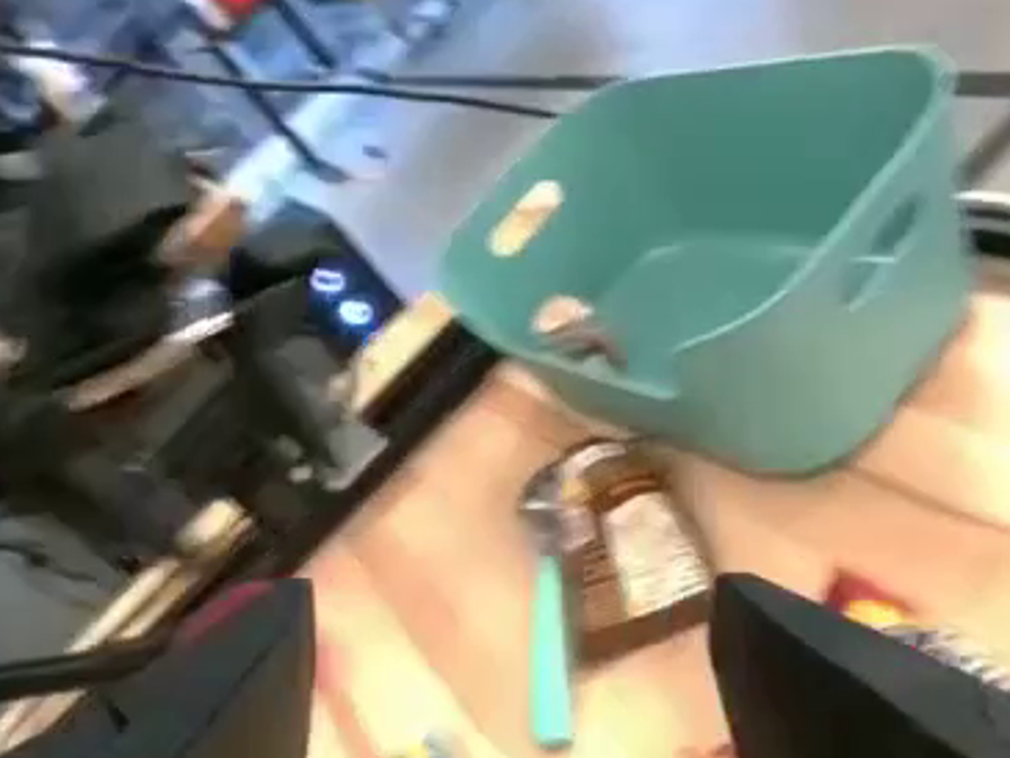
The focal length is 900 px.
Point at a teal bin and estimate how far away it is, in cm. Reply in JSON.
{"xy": [723, 203], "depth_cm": 59.5}
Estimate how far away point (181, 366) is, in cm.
35.9
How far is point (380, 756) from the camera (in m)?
0.49
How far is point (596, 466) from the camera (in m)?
0.49
